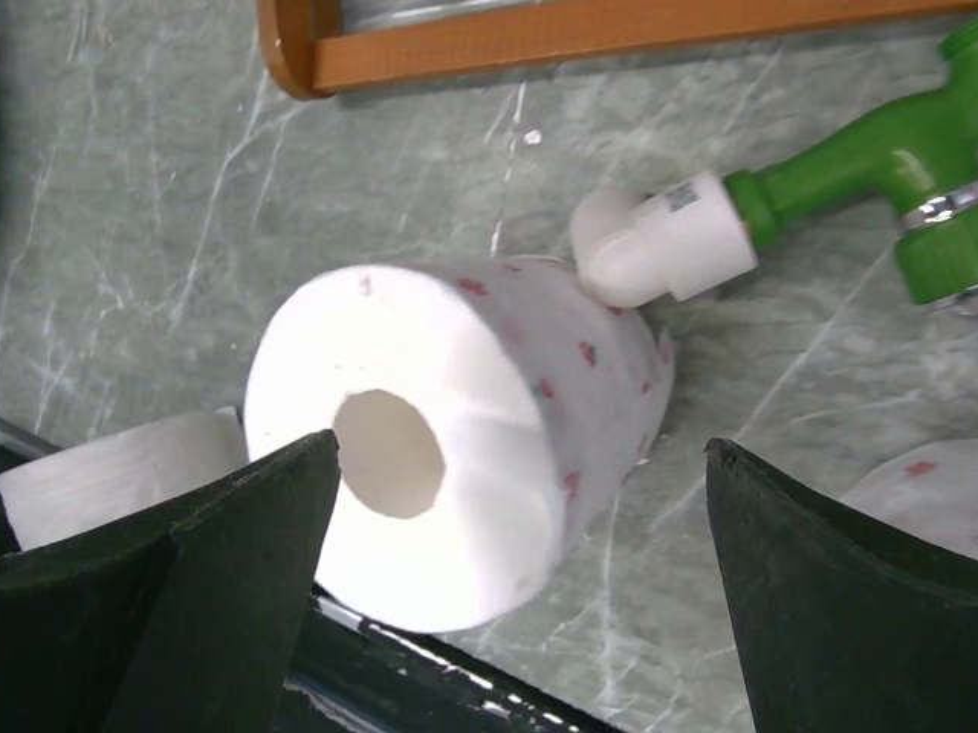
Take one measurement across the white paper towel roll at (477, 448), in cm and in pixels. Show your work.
Physical size ≈ 10.9 cm
Edges: (280, 311), (586, 524)
Apparent size = √((586 - 280)² + (524 - 311)²) = 373 px
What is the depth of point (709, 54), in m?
0.244
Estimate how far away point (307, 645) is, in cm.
38.9
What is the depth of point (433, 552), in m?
0.192
